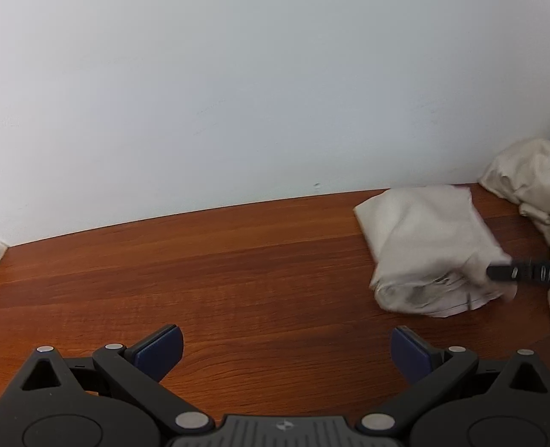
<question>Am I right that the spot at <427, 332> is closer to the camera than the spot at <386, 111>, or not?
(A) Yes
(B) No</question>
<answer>(A)</answer>
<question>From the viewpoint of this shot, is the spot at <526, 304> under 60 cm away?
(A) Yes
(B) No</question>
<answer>(A)</answer>
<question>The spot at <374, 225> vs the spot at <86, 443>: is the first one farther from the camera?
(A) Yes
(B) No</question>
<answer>(A)</answer>
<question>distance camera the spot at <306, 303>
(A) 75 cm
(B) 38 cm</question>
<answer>(B)</answer>
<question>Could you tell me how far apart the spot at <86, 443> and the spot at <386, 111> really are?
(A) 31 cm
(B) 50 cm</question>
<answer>(B)</answer>
